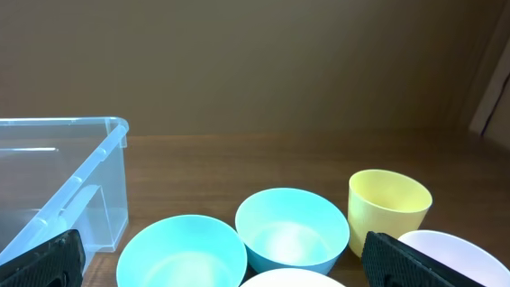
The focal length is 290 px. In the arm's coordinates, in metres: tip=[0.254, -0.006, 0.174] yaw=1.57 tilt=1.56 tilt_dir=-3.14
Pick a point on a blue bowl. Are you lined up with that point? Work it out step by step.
Blue bowl: at (182, 263)
Where the gripper would land if lowered vertically: below the image
Offset right in the image ≈ -0.056 m
Offset up in the image ≈ 0.157 m
Image right, in the arm's axes = (cos(yaw), sin(yaw)) = (cos(1.57), sin(1.57)) = (0.001, 1.000)
Image up, in the arm's axes = (-sin(yaw), cos(yaw)) = (-1.000, 0.001)
Move = offset right * image right + offset up * image up = -0.056 * (0.001, 1.000) + 0.157 * (-1.000, 0.001) = (-0.157, -0.056) m
Target = tip + move = (0.254, -0.006) + (-0.157, -0.056) = (0.097, -0.062) m
Distance to move = sqrt((-0.157)^2 + (-0.056)^2) = 0.167 m
Lined up (within 0.02 m)? 0.167 >= 0.02, so no
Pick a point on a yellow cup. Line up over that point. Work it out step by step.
Yellow cup: at (390, 199)
Where the gripper would land if lowered vertically: below the image
Offset right in the image ≈ 0.183 m
Offset up in the image ≈ 0.207 m
Image right, in the arm's axes = (cos(yaw), sin(yaw)) = (cos(1.57), sin(1.57)) = (0.001, 1.000)
Image up, in the arm's axes = (-sin(yaw), cos(yaw)) = (-1.000, 0.001)
Move = offset right * image right + offset up * image up = 0.183 * (0.001, 1.000) + 0.207 * (-1.000, 0.001) = (-0.207, 0.183) m
Target = tip + move = (0.254, -0.006) + (-0.207, 0.183) = (0.047, 0.177) m
Distance to move = sqrt((-0.207)^2 + 0.183^2) = 0.276 m
Lined up before the move (within 0.02 m)? 0.276 >= 0.02, so no
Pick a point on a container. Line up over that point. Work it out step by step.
Container: at (44, 162)
Where the gripper would land if lowered vertically: below the image
Offset right in the image ≈ -0.232 m
Offset up in the image ≈ 0.237 m
Image right, in the arm's axes = (cos(yaw), sin(yaw)) = (cos(1.57), sin(1.57)) = (0.001, 1.000)
Image up, in the arm's axes = (-sin(yaw), cos(yaw)) = (-1.000, 0.001)
Move = offset right * image right + offset up * image up = -0.232 * (0.001, 1.000) + 0.237 * (-1.000, 0.001) = (-0.237, -0.232) m
Target = tip + move = (0.254, -0.006) + (-0.237, -0.232) = (0.017, -0.238) m
Distance to move = sqrt((-0.237)^2 + (-0.232)^2) = 0.332 m
Lined up before the move (within 0.02 m)? 0.332 >= 0.02, so no
